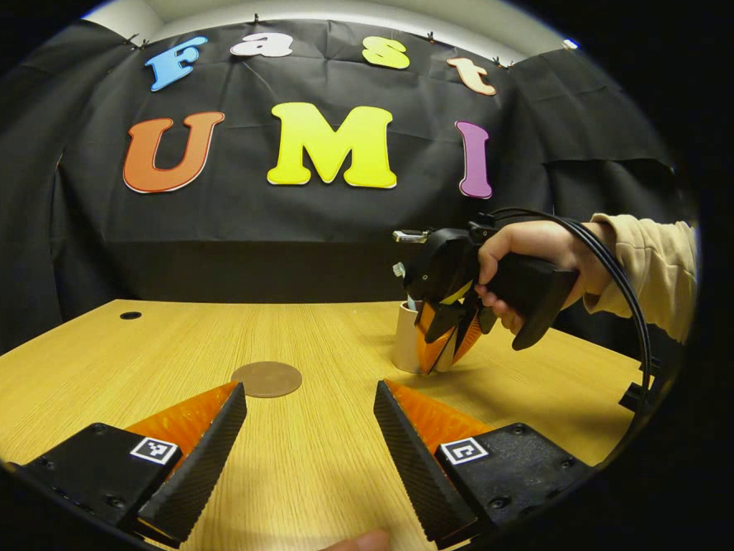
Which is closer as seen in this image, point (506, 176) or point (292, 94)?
point (292, 94)

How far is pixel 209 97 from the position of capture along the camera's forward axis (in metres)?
0.481

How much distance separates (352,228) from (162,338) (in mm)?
514

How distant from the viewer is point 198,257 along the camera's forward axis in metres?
0.533

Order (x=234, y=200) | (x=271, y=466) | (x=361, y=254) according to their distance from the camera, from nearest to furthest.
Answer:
(x=271, y=466), (x=234, y=200), (x=361, y=254)

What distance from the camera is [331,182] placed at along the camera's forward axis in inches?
25.02

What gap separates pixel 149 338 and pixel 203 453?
1.273ft

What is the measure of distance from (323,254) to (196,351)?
0.407 meters

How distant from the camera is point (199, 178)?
1.666ft

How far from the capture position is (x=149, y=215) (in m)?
0.463

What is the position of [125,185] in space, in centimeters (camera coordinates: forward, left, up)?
(41.8, 59.1, 27.3)

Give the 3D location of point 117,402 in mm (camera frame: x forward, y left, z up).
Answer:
(148, 249, -155)

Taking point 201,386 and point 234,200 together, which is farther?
point 234,200

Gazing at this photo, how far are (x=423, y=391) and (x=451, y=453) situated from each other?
0.770ft

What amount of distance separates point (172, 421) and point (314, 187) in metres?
0.638

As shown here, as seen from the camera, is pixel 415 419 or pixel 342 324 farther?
pixel 342 324

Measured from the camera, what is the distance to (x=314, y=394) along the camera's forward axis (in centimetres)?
26.2

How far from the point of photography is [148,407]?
16.5cm

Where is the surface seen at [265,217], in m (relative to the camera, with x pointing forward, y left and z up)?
(0.583, 0.238, 0.160)

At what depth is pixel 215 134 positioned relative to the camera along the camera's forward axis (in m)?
0.508

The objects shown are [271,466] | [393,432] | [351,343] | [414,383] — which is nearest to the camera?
[393,432]

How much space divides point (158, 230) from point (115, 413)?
51.5 centimetres

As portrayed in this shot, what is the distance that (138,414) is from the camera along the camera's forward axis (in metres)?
0.149
